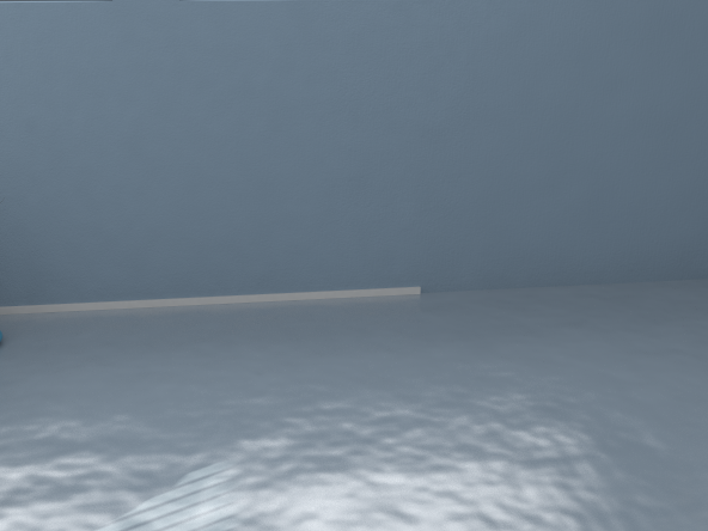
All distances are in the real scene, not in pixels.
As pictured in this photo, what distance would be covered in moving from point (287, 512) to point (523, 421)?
155 centimetres

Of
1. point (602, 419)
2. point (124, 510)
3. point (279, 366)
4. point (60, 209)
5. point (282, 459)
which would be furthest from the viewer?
point (60, 209)

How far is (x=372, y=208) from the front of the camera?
7177mm

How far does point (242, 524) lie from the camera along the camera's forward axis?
4.79 metres

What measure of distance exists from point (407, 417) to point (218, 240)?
2000 mm

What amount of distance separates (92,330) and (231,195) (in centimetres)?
126

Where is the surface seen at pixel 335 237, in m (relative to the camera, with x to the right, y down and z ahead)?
(-0.13, -0.19, 7.20)

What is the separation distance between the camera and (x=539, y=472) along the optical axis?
5305 millimetres

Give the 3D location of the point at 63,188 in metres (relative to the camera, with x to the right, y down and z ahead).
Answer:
(-1.85, -0.49, 6.71)

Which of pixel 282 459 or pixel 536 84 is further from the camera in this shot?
pixel 536 84

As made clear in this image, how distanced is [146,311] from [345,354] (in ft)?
4.76

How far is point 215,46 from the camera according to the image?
21.6ft

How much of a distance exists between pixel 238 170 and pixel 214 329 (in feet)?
3.43

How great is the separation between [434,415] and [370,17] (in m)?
2.56

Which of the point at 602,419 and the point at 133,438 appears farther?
the point at 602,419

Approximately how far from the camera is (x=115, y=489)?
5021 millimetres

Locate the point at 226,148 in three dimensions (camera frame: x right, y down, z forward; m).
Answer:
(-0.82, -0.75, 6.83)

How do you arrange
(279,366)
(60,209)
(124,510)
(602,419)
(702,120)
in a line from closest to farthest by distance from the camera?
(124,510), (602,419), (279,366), (60,209), (702,120)

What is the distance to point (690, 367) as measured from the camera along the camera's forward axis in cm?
649

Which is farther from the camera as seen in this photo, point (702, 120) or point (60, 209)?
point (702, 120)

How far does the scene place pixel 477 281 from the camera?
7531 mm

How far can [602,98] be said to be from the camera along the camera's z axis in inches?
284

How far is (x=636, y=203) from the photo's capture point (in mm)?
7554
